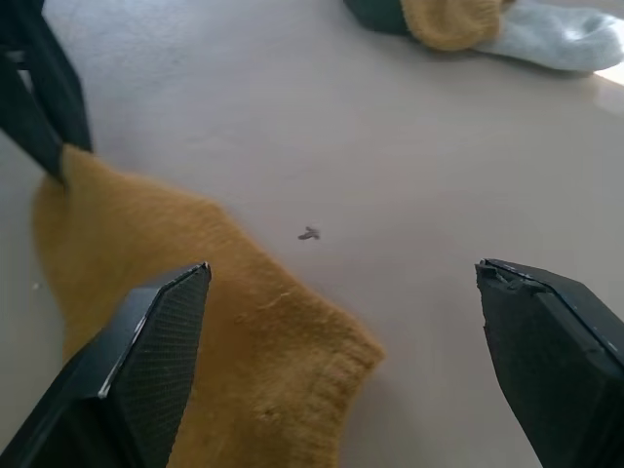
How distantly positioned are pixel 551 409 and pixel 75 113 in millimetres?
177

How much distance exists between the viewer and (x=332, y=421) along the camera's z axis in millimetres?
104

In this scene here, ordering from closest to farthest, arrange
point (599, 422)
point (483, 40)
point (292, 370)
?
point (599, 422) → point (292, 370) → point (483, 40)

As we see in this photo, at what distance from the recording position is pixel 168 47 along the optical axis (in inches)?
9.63

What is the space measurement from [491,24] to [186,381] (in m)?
0.25

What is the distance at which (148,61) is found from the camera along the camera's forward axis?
9.25 inches

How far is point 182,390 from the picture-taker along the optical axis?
0.08 meters

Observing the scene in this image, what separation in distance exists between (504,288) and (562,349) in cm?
2.2

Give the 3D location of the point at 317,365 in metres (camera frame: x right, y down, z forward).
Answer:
(0.003, 0.038, 0.109)

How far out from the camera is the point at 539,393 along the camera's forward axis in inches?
2.79

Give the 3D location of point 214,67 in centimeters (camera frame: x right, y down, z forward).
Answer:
(-5.6, -10.1, 23.2)

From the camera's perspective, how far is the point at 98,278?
0.423 feet

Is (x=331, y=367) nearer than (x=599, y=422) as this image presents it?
No

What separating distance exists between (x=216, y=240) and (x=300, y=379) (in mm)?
59

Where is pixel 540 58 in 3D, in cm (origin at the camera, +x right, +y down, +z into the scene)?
(13.7, -10.2, 22.0)

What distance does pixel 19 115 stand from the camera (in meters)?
0.14

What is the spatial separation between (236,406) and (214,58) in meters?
0.21

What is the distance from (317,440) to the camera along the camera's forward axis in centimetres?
10.2

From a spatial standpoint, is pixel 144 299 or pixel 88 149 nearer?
pixel 144 299

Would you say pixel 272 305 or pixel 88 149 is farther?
pixel 88 149

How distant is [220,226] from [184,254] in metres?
0.02

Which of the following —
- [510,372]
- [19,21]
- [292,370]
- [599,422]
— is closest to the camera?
[599,422]

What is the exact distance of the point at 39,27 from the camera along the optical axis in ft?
0.49
